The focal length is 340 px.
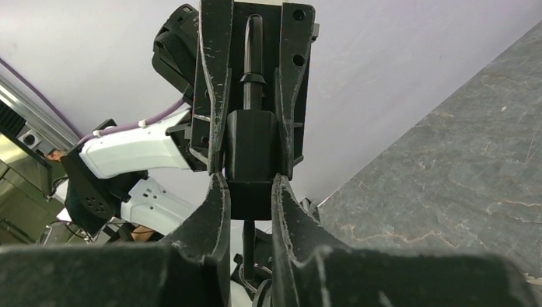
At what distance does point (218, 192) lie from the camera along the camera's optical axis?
12.0cm

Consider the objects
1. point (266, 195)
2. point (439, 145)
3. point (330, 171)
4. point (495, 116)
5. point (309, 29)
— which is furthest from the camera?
point (330, 171)

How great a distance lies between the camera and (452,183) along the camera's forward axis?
50.7cm

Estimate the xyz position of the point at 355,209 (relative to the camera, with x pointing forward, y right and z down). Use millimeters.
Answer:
(651, 161, 107)

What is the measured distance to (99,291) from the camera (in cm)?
3.4

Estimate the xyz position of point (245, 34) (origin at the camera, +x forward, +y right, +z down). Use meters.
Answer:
(0.194, -0.015, -0.070)

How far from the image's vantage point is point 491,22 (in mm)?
698

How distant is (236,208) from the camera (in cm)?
14.4

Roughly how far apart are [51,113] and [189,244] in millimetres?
850

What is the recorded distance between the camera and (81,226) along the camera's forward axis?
0.517 metres

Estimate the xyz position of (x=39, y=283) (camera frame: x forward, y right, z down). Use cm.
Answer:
(3.1, -2.2, 1.2)

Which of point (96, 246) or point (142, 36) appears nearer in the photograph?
point (96, 246)

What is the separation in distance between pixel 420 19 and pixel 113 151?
2.099ft

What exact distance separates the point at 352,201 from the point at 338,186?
0.498 feet

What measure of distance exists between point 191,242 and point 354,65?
711 millimetres

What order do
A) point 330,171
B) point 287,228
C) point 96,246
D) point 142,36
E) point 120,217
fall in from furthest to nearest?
point 330,171 → point 142,36 → point 120,217 → point 287,228 → point 96,246

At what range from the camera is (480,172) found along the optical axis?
0.484 m

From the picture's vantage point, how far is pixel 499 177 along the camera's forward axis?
45.3 cm

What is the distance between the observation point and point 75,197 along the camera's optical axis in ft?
1.614

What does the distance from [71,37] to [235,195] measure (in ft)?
2.449

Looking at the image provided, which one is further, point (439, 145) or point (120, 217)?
point (439, 145)

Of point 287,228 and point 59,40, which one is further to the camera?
point 59,40

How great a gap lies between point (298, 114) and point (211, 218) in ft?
0.445
